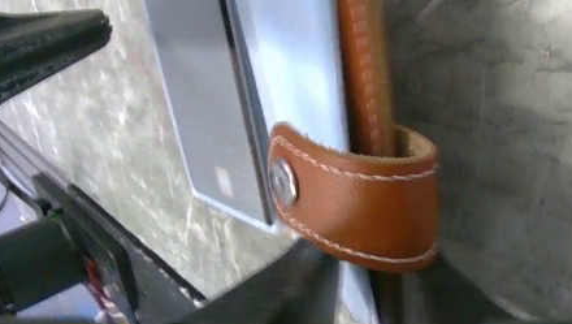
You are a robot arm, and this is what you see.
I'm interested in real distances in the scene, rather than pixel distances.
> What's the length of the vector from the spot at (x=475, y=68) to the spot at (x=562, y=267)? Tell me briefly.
Estimated: 4.7 centimeters.
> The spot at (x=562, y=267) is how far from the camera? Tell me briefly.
Around 11.5 centimeters.
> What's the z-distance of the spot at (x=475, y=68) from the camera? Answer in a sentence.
Its depth is about 11.5 centimeters.
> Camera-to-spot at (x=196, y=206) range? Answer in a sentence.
I'd estimate 28.5 centimeters.
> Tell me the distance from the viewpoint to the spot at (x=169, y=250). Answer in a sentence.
The spot at (x=169, y=250) sits about 34.6 centimeters away.
